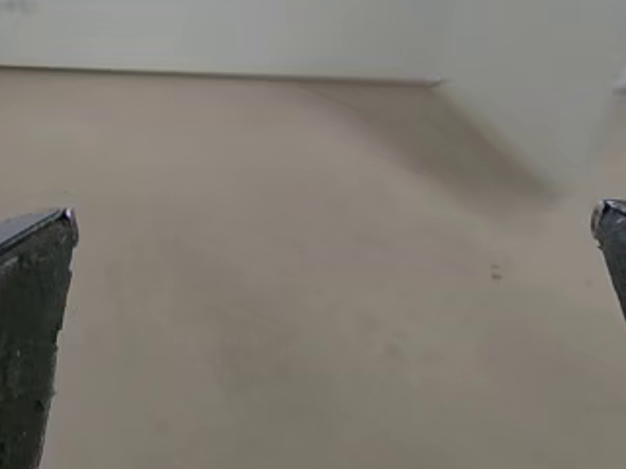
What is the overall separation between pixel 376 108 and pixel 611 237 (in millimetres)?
136

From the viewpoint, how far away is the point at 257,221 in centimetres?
19.6

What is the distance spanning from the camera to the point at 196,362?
16.5cm

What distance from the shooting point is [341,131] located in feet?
0.729

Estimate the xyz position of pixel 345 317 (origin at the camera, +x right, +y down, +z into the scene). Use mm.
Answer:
(7, 19, 178)

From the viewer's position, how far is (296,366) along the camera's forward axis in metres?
0.167

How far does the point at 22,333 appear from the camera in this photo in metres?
0.080

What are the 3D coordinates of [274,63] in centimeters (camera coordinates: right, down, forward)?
(-1.2, -5.3, 23.4)

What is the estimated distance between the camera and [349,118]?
226 mm

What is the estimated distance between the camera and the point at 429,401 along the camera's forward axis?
15.9 cm

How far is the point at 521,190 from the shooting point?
20.9 centimetres

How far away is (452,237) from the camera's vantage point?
19.6cm

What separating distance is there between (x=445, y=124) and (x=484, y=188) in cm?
2.8

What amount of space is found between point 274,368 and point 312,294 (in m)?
0.023

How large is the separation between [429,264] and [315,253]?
28 mm

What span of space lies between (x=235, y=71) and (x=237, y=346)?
0.331 feet

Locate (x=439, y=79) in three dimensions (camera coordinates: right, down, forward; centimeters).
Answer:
(4.0, -4.9, 23.9)
